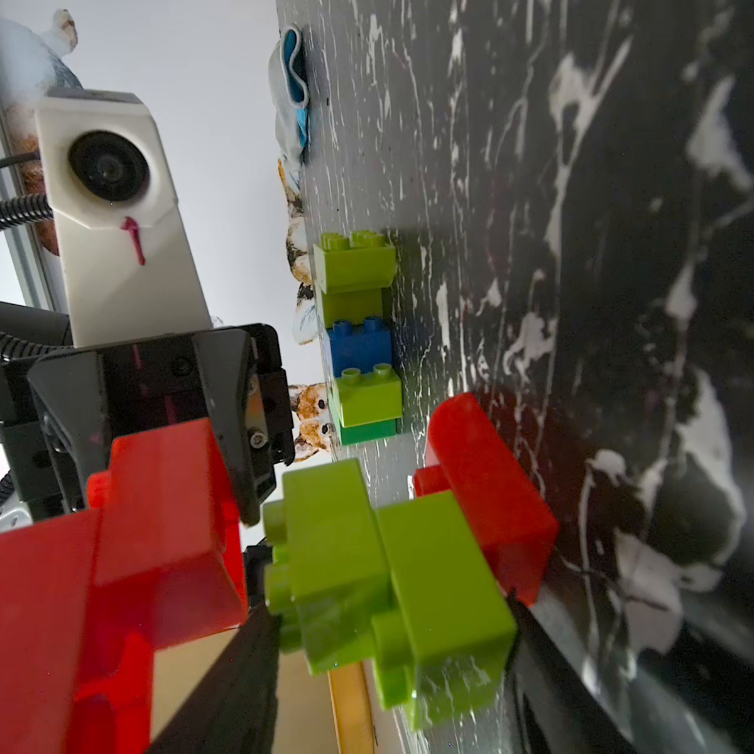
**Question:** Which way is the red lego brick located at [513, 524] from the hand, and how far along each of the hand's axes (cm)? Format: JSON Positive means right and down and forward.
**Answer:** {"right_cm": 2.5, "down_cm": -2.3, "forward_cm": 0.5}

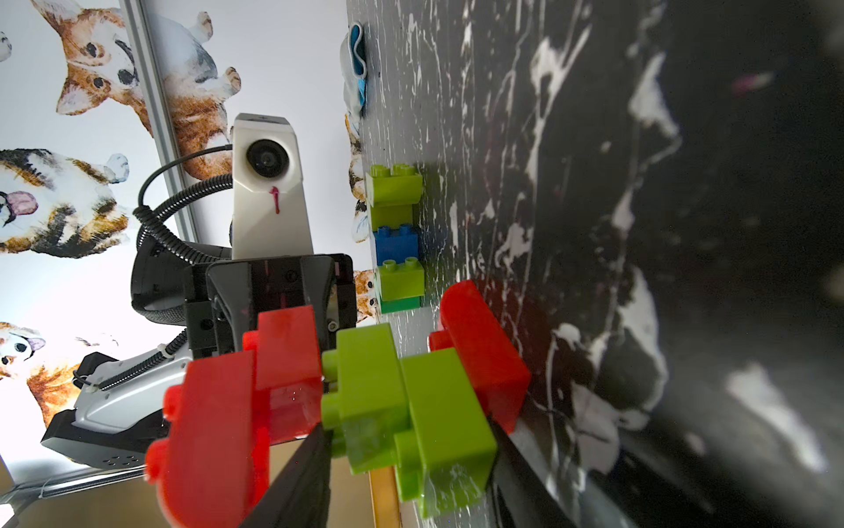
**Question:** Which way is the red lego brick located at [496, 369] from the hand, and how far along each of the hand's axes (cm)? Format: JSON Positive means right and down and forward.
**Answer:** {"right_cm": 2.5, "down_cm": -2.3, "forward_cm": 0.5}

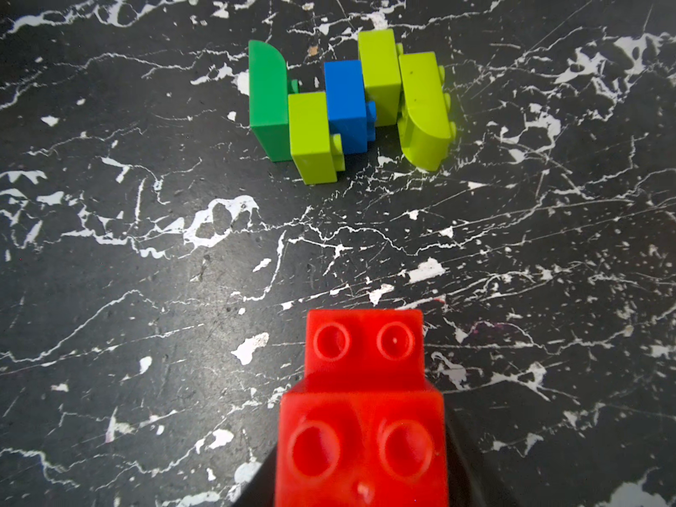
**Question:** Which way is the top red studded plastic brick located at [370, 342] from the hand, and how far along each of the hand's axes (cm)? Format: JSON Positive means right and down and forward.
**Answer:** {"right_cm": -0.2, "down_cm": -3.7, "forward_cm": -0.6}

